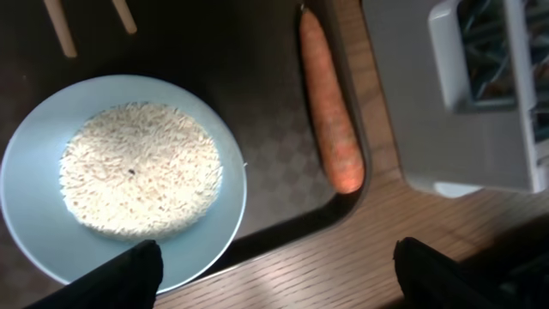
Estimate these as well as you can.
Input: Should the end effector go left or right so it's aligned with the bowl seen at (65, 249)?
Output: Confirmed: left.
Input: How far forward, along the gripper's axis, is the bowl from the tips of the jaws?
Output: Approximately 4.4 cm.
